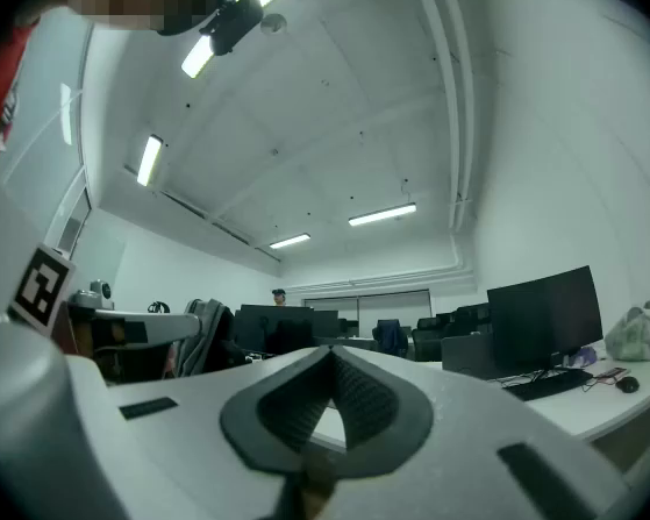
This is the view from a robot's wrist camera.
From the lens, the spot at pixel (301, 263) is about 17.5 feet away.
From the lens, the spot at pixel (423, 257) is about 11.2 feet away.
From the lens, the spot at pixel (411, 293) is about 11.9 feet away.
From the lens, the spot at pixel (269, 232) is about 15.3 feet away.
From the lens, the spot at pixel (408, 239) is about 12.2 feet away.
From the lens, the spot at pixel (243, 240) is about 15.8 feet away.
